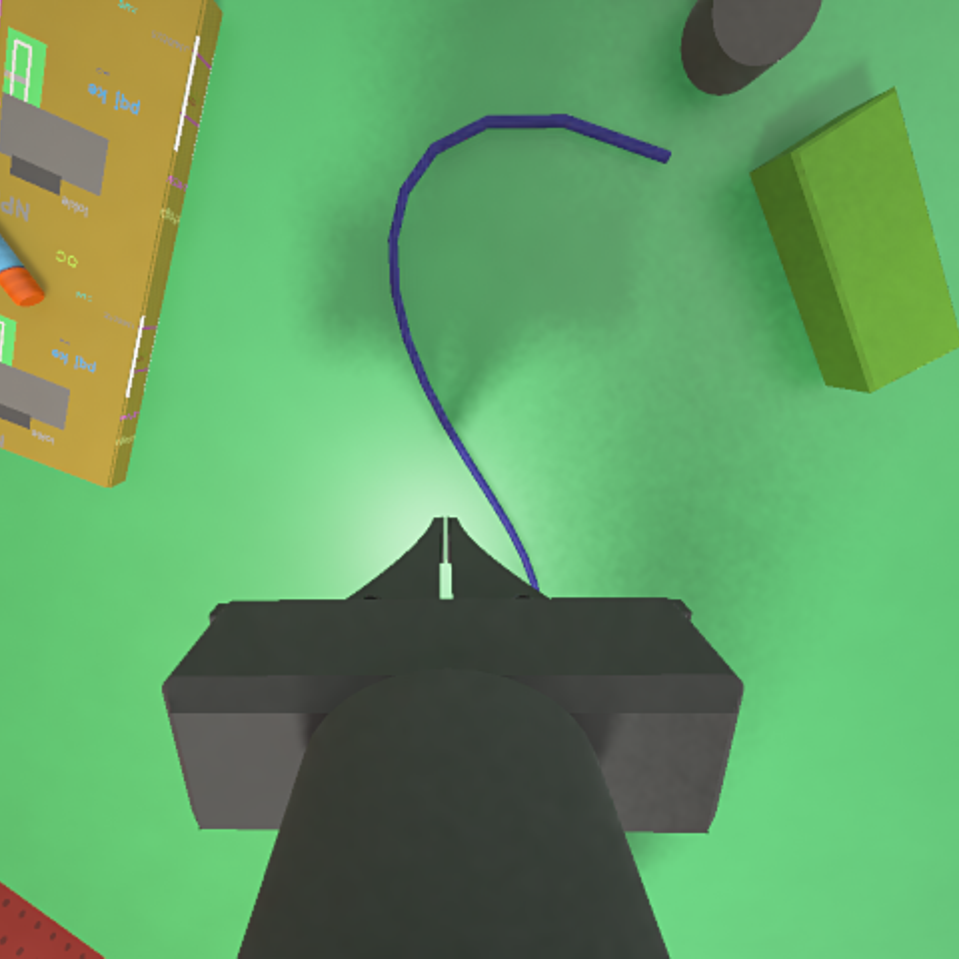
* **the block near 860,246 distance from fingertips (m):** 0.178
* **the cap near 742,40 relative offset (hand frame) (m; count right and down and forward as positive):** [+0.094, -0.160, +0.027]
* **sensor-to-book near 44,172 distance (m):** 0.173
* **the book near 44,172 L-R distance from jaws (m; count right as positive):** -0.152
